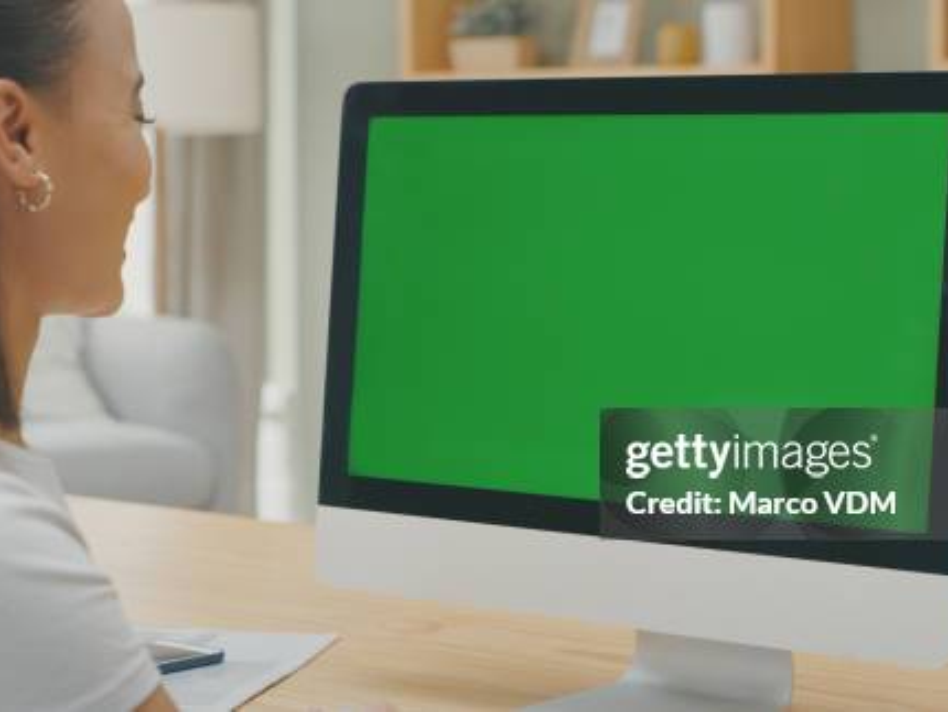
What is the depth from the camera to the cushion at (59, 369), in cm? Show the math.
Edge pixels: (62, 316), (62, 420)
Physical size across the line of sight: about 22.4 cm
Apparent size = 420 - 316 = 104 px
Focal length: about 2950 px
Distance from the camera = focal length * physical size / apparent size = 2950 * 22.4 / 104 = 635.4 cm
